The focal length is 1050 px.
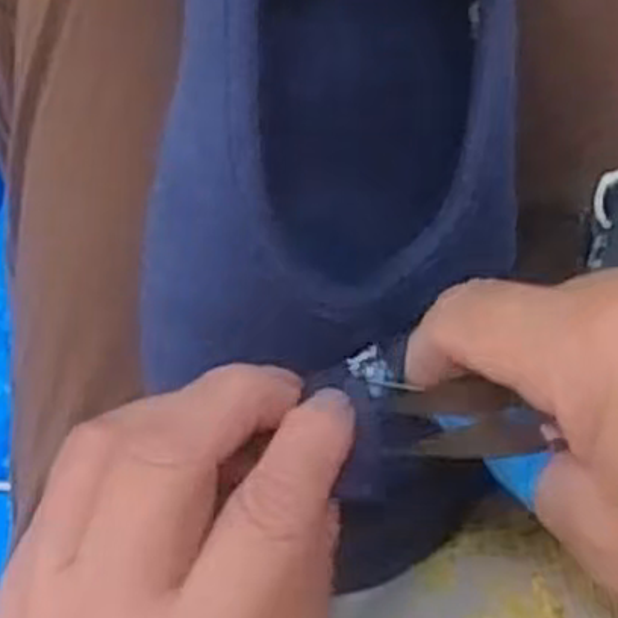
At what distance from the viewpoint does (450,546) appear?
0.297m

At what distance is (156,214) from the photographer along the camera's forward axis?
274mm

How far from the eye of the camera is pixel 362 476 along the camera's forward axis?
268 mm

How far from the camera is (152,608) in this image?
0.727ft

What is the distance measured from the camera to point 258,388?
10.17 inches

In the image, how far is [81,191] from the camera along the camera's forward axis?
0.304 m

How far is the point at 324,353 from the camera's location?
271mm

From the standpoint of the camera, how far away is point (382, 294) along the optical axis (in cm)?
28.0

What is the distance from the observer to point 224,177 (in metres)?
0.255

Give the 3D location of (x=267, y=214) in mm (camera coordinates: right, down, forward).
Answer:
(-10, -23, 255)

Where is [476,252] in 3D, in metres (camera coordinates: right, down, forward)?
(0.046, -0.016, 0.287)

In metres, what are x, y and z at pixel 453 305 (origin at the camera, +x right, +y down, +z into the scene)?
(0.034, -0.001, 0.243)
